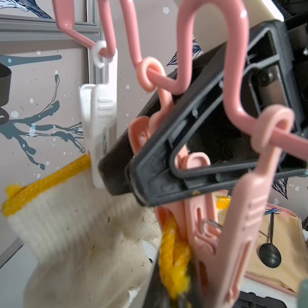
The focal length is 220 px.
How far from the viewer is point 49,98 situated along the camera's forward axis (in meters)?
0.581

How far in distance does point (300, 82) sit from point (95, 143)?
3.98 inches

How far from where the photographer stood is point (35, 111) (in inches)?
21.75

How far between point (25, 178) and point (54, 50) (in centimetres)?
30.5

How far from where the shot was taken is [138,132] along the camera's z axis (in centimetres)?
9.5

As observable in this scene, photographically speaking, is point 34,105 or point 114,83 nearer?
point 114,83

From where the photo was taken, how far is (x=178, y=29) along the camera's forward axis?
73 mm

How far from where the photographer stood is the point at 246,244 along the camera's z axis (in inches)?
2.95

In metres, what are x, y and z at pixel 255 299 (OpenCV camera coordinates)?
(0.200, 0.265, 0.433)

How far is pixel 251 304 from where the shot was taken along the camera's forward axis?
428 millimetres

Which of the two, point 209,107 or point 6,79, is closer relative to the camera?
point 209,107

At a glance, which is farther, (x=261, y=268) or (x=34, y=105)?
(x=34, y=105)

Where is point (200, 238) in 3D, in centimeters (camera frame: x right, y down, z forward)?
(1.9, 3.1, 8.7)

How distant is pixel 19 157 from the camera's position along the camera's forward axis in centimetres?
53.8

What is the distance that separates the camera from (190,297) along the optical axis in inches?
2.85

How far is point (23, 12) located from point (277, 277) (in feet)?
2.464

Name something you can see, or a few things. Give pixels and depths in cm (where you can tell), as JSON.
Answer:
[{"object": "glove", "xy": [78, 245]}, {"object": "pink peg", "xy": [141, 129]}, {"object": "hanger", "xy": [234, 59]}, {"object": "white peg", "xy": [100, 116], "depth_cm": 10.7}]
